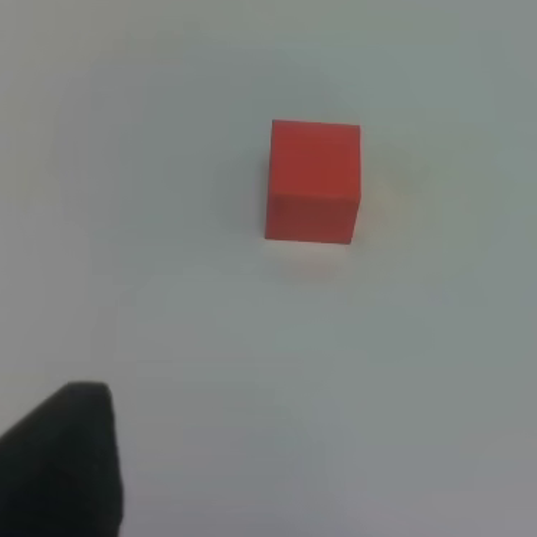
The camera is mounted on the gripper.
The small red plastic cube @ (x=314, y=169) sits 37.5 centimeters from the camera.
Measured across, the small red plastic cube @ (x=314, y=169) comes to 3.9 centimeters.
